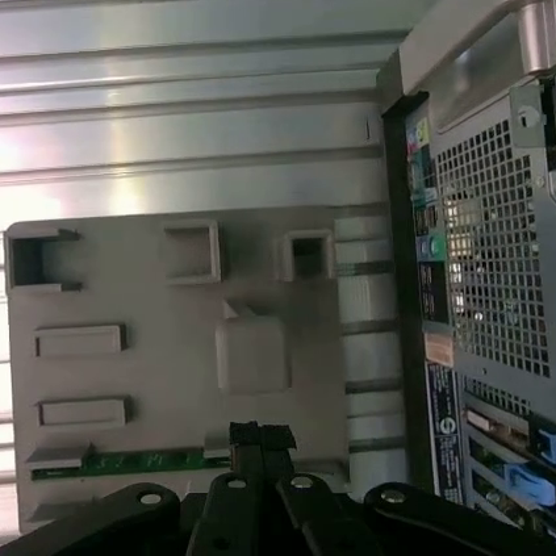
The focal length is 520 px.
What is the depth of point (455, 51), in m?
0.242
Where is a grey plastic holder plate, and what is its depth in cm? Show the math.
Position in the image: (180, 333)
Edge pixels: (12, 377), (342, 356)
Apparent size = sqrt((342 - 12)**2 + (377 - 356)**2) = 331 px
Actual size ~ 21.6 cm
Depth = focal length * actual size / apparent size = 520 * 21.6 / 331 = 33.9 cm
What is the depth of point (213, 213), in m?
0.345
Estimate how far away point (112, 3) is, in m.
0.354
